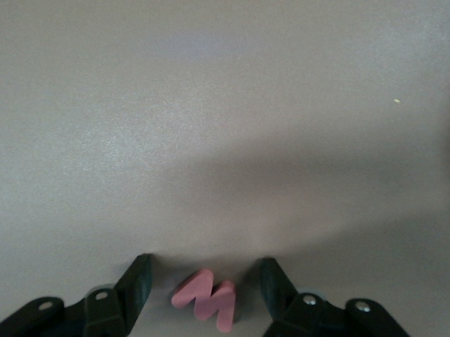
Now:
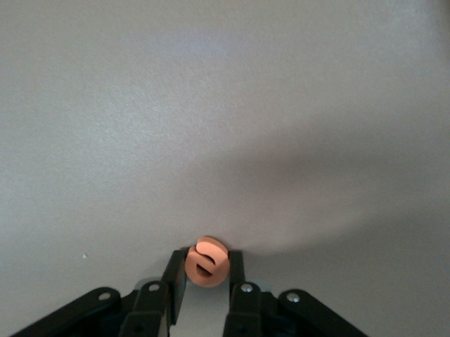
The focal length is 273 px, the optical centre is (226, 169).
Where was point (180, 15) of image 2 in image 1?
[210, 168]
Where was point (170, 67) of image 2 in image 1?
[196, 217]
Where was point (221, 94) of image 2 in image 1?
[246, 249]
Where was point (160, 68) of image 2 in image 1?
[186, 217]
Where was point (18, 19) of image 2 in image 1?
[42, 153]
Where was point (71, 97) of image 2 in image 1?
[90, 235]
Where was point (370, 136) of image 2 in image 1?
[390, 301]
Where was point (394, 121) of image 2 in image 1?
[415, 289]
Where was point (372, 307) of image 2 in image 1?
out of view
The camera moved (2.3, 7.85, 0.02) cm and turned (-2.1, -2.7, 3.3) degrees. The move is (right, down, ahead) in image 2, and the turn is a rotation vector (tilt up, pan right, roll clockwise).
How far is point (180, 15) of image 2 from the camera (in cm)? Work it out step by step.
Same point in image 1: (210, 168)
Lens distortion: small
With the camera's turn undone = (210, 168) rotated by (2.1, 2.7, -3.3) degrees = (223, 159)
Parallax in y = 159 - 15 = 144 px
Pixels from centre = 159 - 169 = -10 px
Depth = (focal length * move down - pixels from centre * move ahead) / parallax = (273 * 7.85 - (-10) * 0.02) / 144 = (2143.05 - (-0.2)) / 144 = 2143.25 / 144 = 14.9 cm
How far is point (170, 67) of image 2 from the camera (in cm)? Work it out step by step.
Same point in image 1: (196, 217)
Lens distortion: small
With the camera's turn undone = (196, 217) rotated by (2.1, 2.7, -3.3) degrees = (212, 208)
Parallax in y = 208 - 67 = 141 px
Pixels from centre = 208 - 169 = 39 px
Depth = (focal length * move down - pixels from centre * move ahead) / parallax = (273 * 7.85 - 39 * 0.02) / 141 = (2143.05 - 0.78) / 141 = 2142.27 / 141 = 15.2 cm
